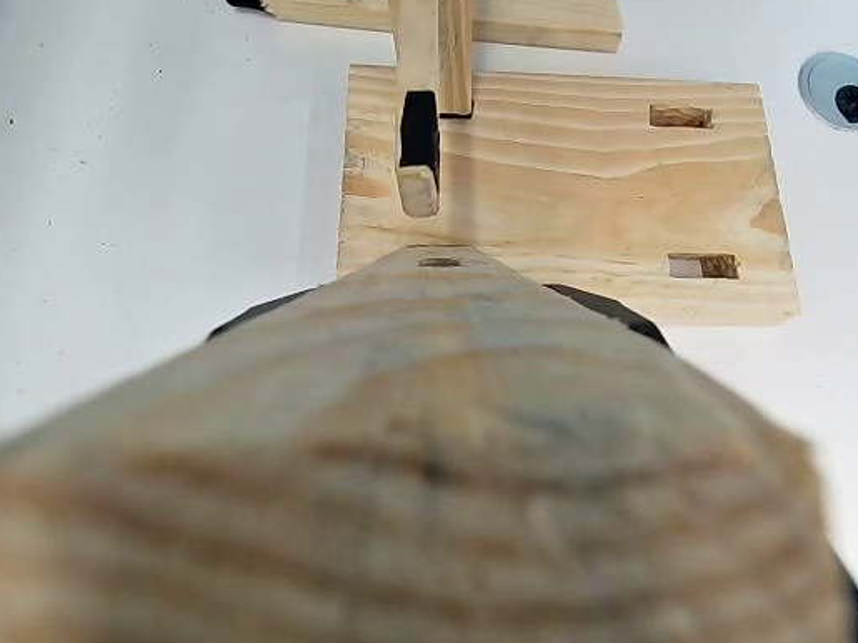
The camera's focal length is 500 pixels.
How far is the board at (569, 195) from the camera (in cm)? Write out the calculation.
Actual size ≈ 21.7 cm
Endpoints: (342, 184), (780, 207)
Size in pixels = √((780 - 342)² + (207 - 184)²) = 439 px
Depth = focal length × actual size / size in pixels = 500 × 21.7 / 439 = 24.7 cm
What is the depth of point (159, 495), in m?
0.047
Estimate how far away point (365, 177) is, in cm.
22.6
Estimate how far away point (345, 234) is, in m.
0.217
